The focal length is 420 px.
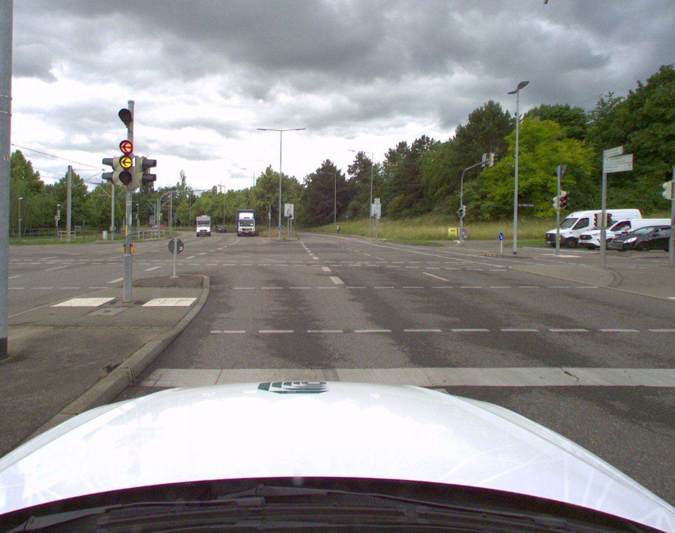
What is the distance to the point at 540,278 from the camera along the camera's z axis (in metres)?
12.4

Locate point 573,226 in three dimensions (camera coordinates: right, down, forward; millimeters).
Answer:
(15888, -2884, 30890)

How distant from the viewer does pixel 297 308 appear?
769 cm

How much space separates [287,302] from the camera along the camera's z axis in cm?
833

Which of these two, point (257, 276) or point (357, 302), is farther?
point (257, 276)

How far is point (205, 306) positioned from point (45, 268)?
416 inches

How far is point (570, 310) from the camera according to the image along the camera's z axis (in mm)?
7954

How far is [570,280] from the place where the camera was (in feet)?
40.0

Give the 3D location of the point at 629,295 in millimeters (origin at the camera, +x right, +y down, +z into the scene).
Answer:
(5988, 544, 9707)

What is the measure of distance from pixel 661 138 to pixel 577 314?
50593 mm

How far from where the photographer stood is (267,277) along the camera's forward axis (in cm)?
1194

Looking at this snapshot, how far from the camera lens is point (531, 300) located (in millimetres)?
8868

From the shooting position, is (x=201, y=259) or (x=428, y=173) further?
(x=428, y=173)

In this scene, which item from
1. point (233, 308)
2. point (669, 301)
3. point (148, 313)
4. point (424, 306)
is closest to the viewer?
point (148, 313)

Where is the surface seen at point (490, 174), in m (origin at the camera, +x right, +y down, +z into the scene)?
(17.49, -10.83, 50.89)

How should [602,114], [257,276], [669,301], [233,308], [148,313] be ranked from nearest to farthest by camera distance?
[148,313] → [233,308] → [669,301] → [257,276] → [602,114]

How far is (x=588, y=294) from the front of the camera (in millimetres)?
9699

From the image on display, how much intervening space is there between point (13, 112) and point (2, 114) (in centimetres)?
18

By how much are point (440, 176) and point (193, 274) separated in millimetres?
55319

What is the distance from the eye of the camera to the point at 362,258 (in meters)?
19.4

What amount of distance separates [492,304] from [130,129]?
766 cm

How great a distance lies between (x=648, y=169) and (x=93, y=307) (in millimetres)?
54993
